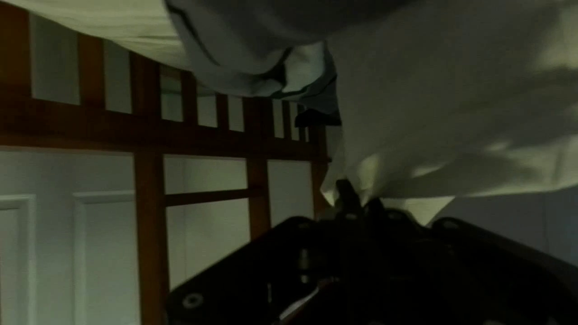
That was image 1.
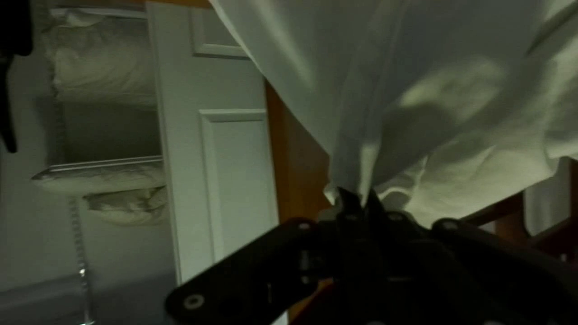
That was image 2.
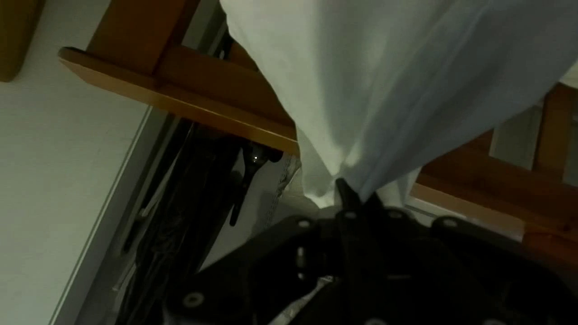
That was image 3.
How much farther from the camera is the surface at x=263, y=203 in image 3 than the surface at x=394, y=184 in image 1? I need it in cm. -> 174.2
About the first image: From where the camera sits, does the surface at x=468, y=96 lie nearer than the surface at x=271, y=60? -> yes
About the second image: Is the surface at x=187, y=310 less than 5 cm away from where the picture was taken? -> no
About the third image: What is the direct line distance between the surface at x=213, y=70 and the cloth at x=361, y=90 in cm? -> 24.0
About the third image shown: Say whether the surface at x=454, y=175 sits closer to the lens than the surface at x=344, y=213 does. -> no
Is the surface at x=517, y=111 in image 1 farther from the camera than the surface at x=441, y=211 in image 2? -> no
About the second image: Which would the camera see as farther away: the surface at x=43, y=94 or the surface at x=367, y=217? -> surface at x=43, y=94
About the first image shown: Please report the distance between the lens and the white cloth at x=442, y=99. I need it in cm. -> 13.4
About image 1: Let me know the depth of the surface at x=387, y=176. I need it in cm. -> 14.5
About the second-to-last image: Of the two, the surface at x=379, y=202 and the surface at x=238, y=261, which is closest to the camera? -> surface at x=238, y=261
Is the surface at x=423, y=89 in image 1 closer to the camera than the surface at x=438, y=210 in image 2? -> yes
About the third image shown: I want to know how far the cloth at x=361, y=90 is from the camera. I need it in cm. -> 15.4
